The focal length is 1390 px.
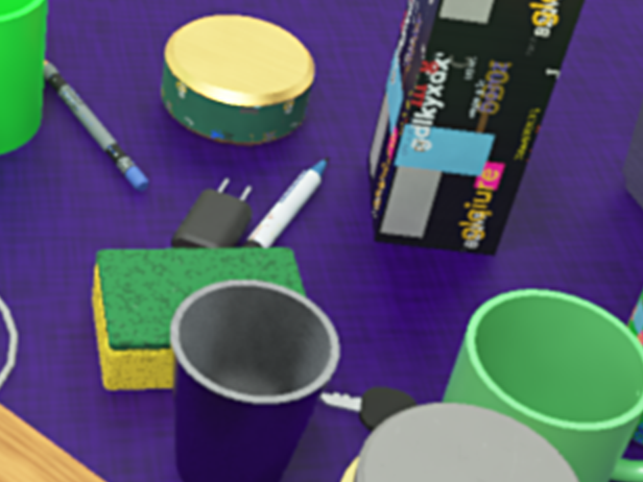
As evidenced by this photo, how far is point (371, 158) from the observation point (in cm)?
77.9

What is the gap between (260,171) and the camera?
0.77 metres

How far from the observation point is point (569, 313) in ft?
2.02

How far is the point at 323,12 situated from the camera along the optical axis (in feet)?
2.96

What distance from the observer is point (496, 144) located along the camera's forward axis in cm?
69.9

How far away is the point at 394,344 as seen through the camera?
685mm

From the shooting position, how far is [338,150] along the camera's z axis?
0.80 metres

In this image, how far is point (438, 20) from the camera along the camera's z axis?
2.133 feet

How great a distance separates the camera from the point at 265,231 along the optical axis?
715 mm
